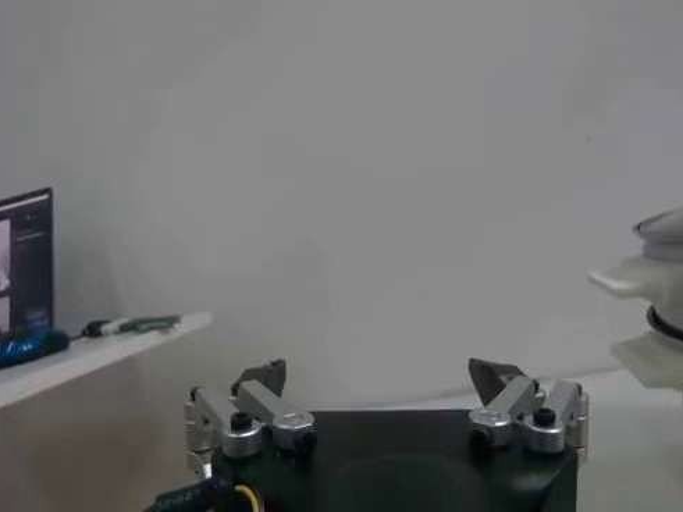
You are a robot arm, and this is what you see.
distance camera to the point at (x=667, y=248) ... 11.4 in.
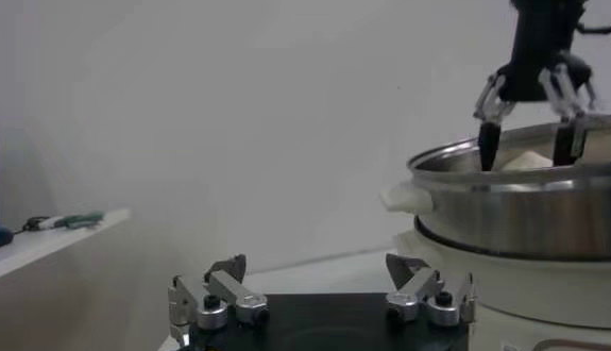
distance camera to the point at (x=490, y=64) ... 27.2 in.
